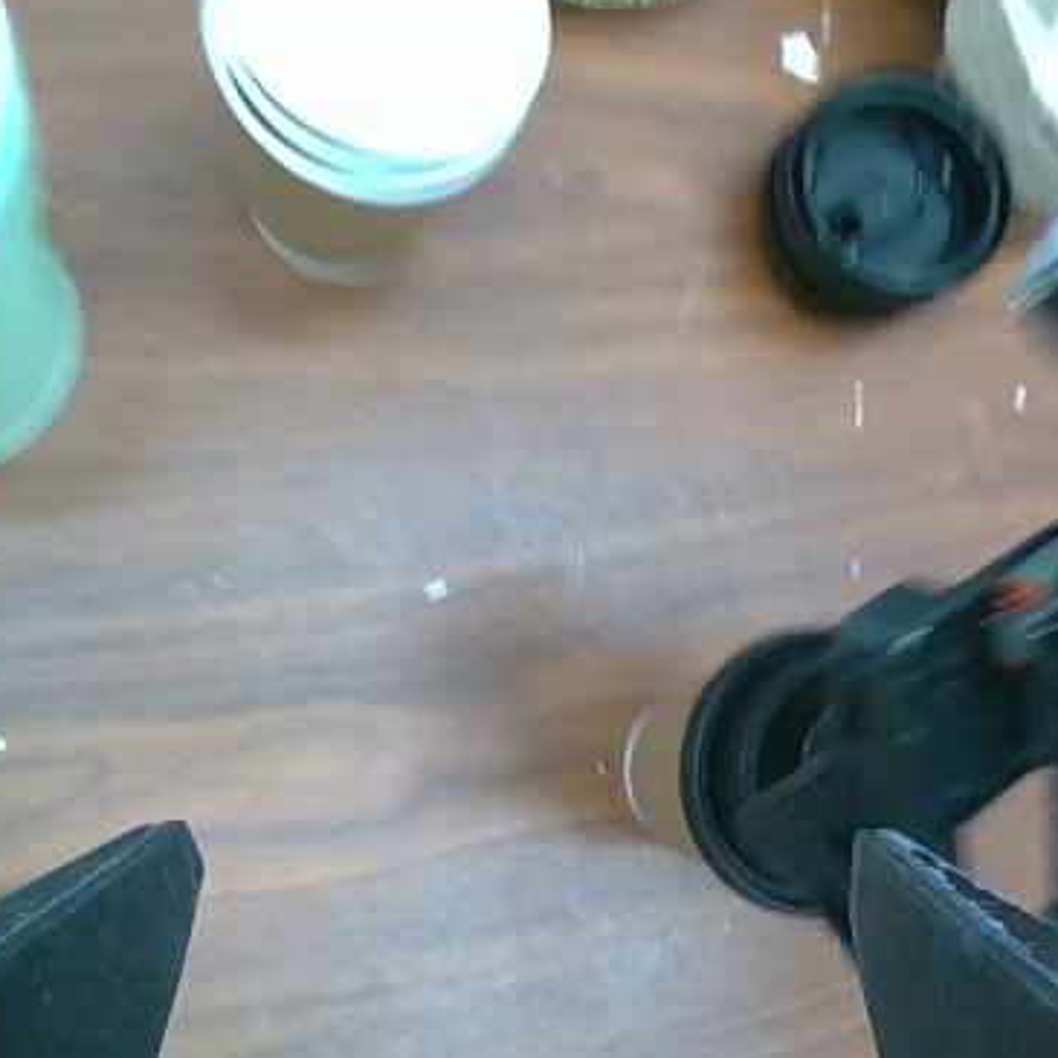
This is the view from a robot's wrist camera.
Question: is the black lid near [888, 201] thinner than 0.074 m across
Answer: No

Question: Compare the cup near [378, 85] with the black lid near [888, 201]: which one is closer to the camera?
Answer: cup

